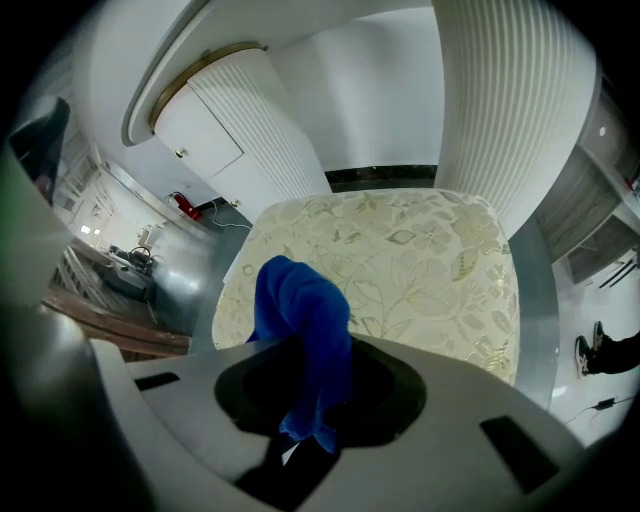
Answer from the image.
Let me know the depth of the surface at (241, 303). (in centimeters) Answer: 16.3 centimeters
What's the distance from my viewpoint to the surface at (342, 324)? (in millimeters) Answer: 90 millimeters
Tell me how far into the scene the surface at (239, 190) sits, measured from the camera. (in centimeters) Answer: 40.5 centimeters
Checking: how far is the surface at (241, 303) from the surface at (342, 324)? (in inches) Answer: 5.2 inches
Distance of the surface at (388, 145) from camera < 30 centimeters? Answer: Nope
